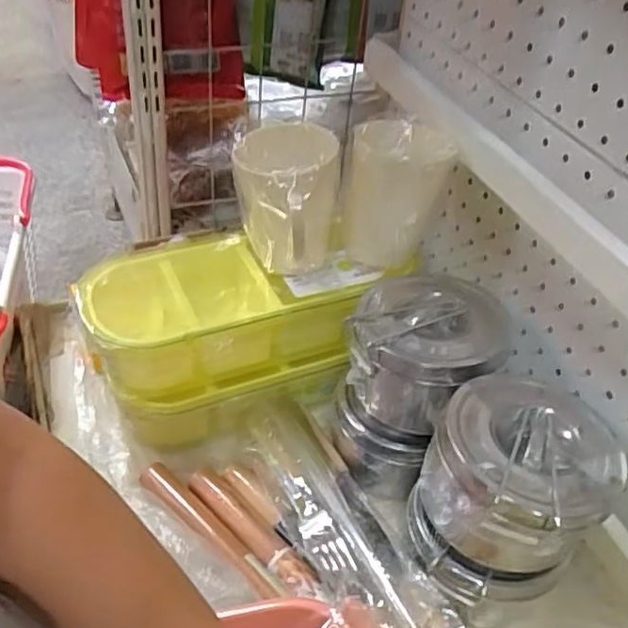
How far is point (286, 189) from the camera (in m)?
0.506
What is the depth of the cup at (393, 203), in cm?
56.6
